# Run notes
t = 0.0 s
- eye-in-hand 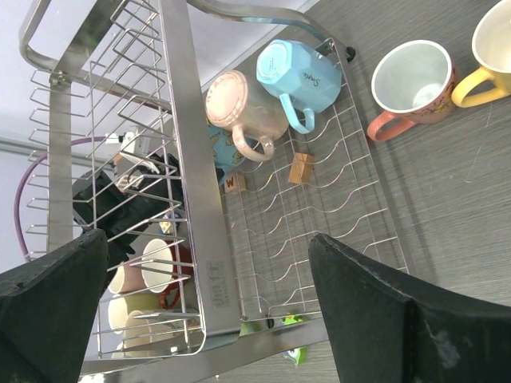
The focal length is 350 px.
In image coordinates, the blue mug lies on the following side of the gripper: right.
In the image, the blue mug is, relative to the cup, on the left.
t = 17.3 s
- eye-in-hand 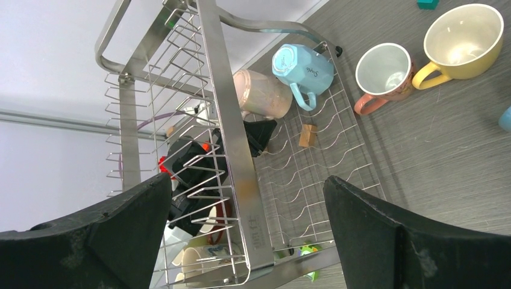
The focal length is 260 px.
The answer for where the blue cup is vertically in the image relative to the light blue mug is down.
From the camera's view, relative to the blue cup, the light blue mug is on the left.
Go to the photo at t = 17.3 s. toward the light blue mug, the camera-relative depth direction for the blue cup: farther
